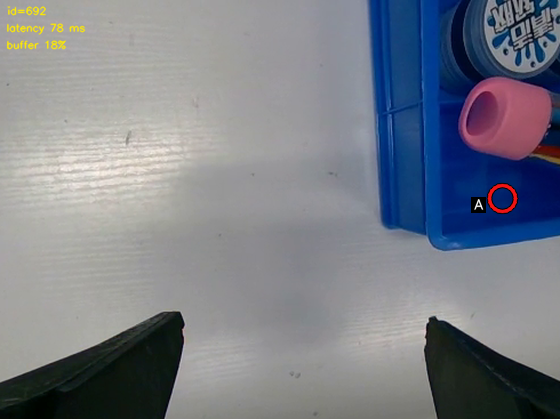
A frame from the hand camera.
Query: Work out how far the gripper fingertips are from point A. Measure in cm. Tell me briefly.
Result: Estimated at 28.7 centimeters.
